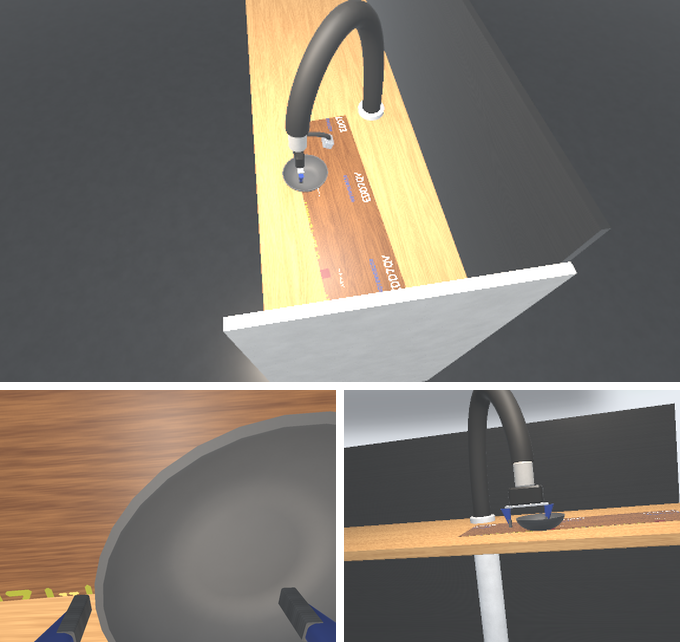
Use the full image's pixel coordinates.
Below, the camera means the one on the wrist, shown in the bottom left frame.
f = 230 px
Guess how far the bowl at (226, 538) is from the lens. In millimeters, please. 114 millimeters.
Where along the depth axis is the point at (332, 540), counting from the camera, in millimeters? 113 millimeters.
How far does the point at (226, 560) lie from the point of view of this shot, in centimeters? 11.9 centimeters.
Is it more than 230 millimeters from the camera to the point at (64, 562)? No.
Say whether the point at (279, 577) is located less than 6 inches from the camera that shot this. Yes.
